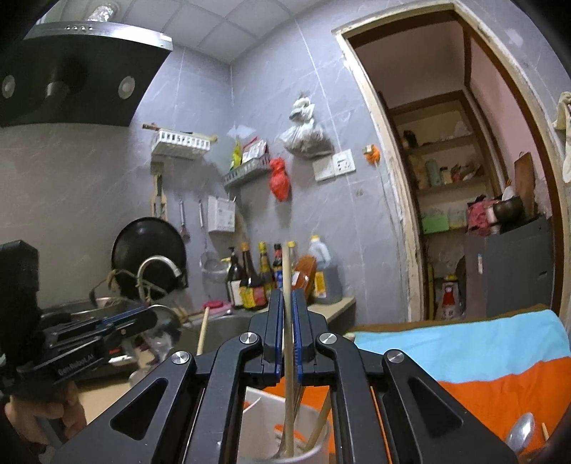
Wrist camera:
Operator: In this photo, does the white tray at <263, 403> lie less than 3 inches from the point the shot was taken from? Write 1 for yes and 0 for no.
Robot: 0
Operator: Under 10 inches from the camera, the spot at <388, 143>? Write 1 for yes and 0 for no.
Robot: 0
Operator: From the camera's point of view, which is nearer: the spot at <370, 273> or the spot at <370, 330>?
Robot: That would be the spot at <370, 330>.
